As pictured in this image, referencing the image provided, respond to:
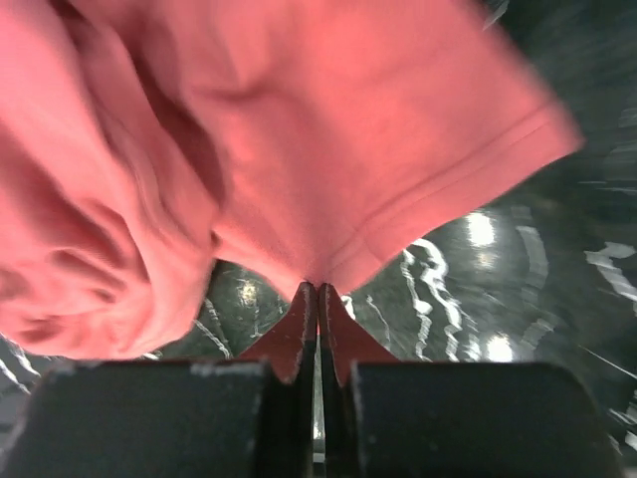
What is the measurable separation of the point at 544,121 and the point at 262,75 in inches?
4.31

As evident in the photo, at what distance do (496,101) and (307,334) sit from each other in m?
0.111

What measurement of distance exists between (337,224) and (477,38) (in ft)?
0.290

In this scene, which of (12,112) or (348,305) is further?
(348,305)

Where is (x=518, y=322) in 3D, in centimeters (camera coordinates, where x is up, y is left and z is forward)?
(-3.9, -9.7, 19.1)

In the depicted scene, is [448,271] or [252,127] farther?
[448,271]

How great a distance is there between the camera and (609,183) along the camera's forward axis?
15.4 cm

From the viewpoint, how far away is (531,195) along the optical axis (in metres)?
0.164

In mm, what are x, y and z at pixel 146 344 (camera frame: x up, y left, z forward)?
(-61, 106, 233)

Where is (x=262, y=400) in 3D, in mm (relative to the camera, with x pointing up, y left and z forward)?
(-14, 6, 36)

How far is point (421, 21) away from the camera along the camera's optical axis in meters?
0.136

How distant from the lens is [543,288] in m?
0.180

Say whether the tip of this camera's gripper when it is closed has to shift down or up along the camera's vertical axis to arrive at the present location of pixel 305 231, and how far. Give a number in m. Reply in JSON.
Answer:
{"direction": "up", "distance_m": 0.025}

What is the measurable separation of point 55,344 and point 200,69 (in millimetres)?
176

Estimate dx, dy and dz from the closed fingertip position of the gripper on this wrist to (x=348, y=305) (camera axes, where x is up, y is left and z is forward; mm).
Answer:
(-14, -16, 64)

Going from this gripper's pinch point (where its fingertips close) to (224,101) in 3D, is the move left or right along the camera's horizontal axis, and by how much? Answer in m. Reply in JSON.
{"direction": "left", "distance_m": 0.038}

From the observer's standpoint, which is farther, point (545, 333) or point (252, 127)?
point (545, 333)

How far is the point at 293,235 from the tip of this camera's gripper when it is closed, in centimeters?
3.6

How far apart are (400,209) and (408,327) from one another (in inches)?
2.91

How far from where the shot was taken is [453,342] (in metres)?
0.206

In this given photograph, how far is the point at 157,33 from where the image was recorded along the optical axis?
0.151 metres

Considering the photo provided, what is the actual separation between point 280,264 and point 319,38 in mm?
94

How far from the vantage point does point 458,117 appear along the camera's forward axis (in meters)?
0.147

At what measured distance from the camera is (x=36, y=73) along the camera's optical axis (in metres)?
0.142

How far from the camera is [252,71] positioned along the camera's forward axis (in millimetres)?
154
